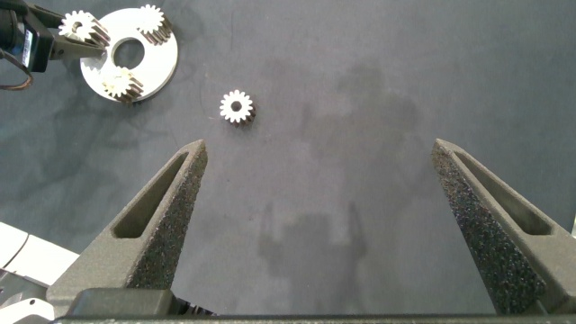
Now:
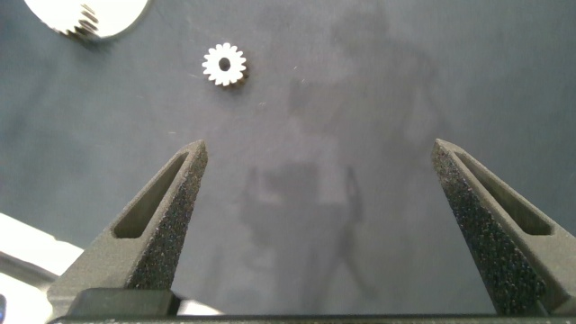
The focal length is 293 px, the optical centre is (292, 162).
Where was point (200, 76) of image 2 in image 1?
[217, 117]
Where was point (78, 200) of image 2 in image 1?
hidden
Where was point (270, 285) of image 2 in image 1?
[284, 293]
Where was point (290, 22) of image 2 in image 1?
[286, 70]
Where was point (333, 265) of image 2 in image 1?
[339, 270]
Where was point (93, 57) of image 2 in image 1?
[132, 110]
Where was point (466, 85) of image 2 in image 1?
[435, 107]
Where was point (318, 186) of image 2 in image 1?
[319, 200]
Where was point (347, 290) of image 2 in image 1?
[355, 293]
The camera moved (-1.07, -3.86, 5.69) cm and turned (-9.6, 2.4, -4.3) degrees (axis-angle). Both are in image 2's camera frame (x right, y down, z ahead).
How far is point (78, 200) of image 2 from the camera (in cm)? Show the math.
Same point in image 1: hidden, so can't triangulate
Depth ≈ 32.5 cm
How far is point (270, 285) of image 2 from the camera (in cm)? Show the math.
Same point in image 1: (284, 293)
Lens distortion: small
Corrected for the turn = (284, 293) rotated by (9.6, -2.4, 4.3) degrees = (265, 237)
Parallax in y = 237 - 285 = -48 px
Pixels from centre = 237 - 162 = 75 px
Depth = (focal length · move down - pixels from centre · move ahead) / parallax = (293 · (-3.86) - 75 · 5.69) / (-48) = (-1130.98 - 426.75) / (-48) = -1557.73 / (-48) = 32.5 cm
